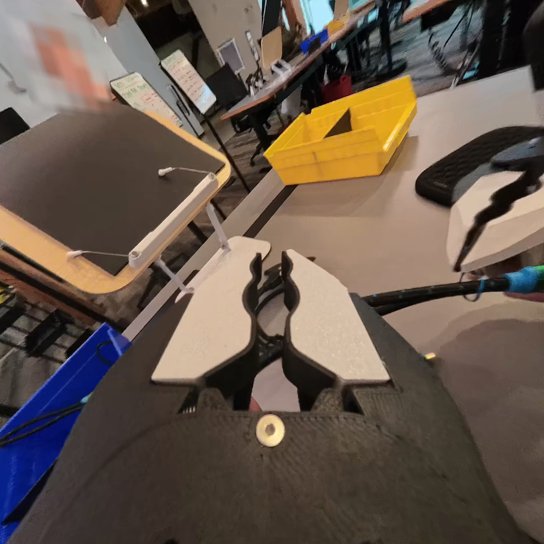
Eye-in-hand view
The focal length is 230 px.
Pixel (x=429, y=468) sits 44 mm from the camera.
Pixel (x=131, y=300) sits 2312 mm from the camera.
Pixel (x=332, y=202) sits 498 mm from the camera.
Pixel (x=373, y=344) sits 72 mm from the camera.
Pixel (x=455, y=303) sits 262 mm from the camera.
